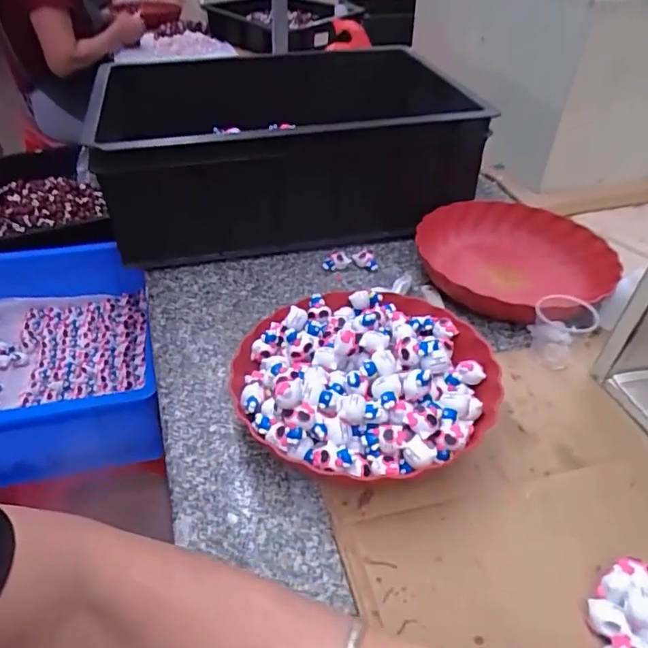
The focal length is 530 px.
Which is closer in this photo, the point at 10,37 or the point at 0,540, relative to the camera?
the point at 0,540

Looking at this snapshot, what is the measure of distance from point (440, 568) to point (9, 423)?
1.866 ft

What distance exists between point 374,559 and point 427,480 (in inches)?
3.41

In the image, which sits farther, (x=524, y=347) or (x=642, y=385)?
(x=524, y=347)

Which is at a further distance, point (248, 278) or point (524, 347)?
point (248, 278)

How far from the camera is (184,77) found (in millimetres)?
883

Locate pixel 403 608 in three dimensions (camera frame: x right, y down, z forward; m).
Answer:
(0.056, 0.202, 0.377)

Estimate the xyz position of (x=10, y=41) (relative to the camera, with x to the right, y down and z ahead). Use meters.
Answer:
(-0.951, -0.856, 1.609)

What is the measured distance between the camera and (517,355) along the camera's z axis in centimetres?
58.6

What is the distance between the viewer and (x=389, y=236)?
30.73 inches

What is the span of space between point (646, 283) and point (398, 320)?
22.0cm

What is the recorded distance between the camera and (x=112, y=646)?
0.919 ft

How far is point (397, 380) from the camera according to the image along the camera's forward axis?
468 mm

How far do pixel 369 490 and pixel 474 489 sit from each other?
90 millimetres

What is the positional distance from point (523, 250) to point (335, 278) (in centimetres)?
27.5

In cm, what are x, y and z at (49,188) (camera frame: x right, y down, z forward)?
(-70.5, -34.9, 136.2)

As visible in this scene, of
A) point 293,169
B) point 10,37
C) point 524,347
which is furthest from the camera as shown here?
point 10,37

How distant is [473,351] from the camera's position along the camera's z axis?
52.2cm

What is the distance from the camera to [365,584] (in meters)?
0.390

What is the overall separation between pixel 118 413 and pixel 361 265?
1.233ft

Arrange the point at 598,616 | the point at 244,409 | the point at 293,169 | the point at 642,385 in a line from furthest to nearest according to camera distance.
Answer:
the point at 293,169
the point at 642,385
the point at 244,409
the point at 598,616

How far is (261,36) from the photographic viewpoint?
1742 millimetres

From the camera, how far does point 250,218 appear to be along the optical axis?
2.362 feet
